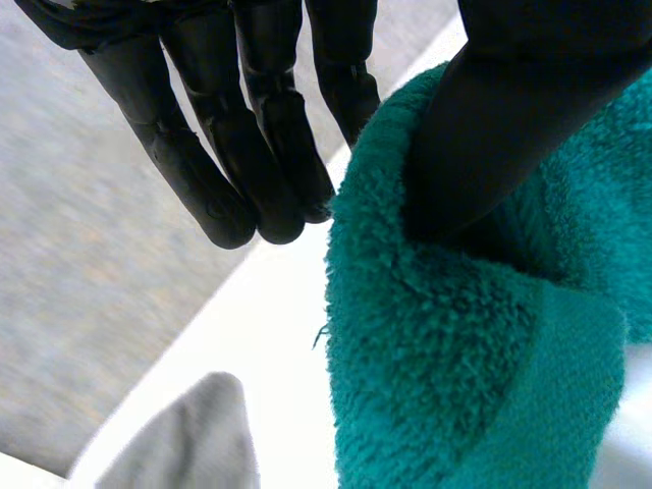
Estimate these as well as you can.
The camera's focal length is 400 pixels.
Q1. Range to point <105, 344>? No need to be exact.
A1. 568 millimeters, roughly.

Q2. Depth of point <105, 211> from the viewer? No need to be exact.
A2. I'd estimate 534 millimeters.

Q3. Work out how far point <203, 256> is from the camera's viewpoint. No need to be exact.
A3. It's 604 millimeters away.

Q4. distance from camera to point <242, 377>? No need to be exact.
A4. Roughly 400 millimeters from the viewpoint.

